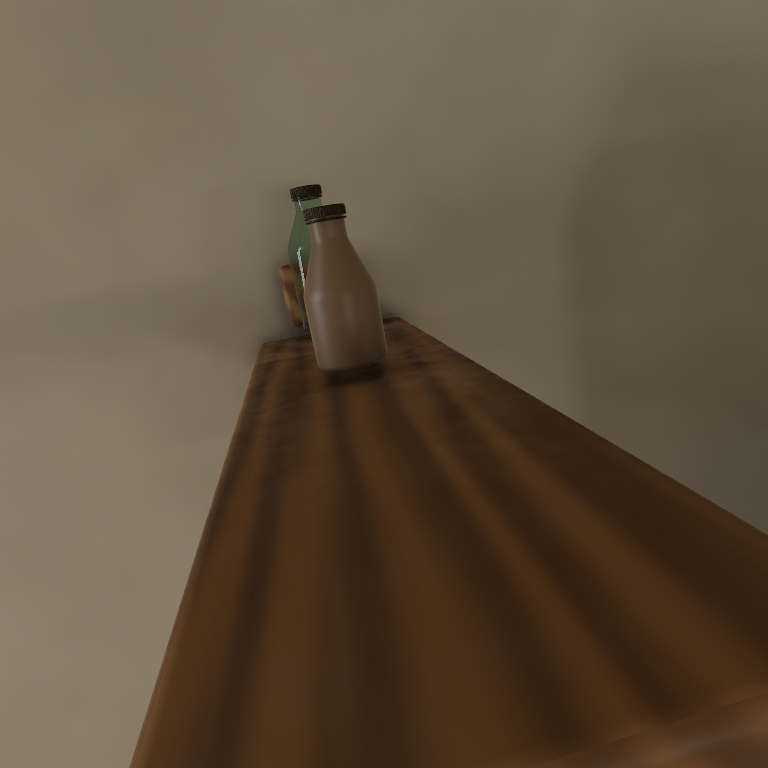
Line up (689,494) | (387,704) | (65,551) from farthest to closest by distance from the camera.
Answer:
(65,551) > (689,494) > (387,704)

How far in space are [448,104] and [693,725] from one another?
891 millimetres

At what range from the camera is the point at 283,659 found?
0.190 meters

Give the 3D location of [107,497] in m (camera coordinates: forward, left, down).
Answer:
(0.908, 0.475, 0.195)

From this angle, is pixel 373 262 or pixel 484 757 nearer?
pixel 484 757

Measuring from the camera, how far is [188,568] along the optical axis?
0.964 metres

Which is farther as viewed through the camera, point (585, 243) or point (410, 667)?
point (585, 243)

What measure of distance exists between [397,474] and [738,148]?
1.014 metres

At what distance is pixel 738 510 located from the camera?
1151 millimetres

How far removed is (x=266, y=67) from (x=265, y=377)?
1.622 ft

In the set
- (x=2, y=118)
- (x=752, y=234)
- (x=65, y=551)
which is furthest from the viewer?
(x=752, y=234)

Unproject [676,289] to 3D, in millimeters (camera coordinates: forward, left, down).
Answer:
(998, -552, -178)

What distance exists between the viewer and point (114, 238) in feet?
2.671

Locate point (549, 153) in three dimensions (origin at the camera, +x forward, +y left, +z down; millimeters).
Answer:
(897, -281, -391)

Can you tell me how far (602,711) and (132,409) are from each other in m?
0.875

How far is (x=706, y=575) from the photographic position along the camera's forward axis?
194 mm

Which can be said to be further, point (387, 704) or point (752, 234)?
point (752, 234)

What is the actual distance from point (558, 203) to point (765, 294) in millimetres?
478

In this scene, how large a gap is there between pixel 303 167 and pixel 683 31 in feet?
2.227

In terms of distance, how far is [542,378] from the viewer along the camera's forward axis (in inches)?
39.17

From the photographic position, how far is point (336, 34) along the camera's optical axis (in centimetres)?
79.9

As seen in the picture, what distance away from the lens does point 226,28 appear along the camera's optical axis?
0.773 metres

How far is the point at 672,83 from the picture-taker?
2.967ft
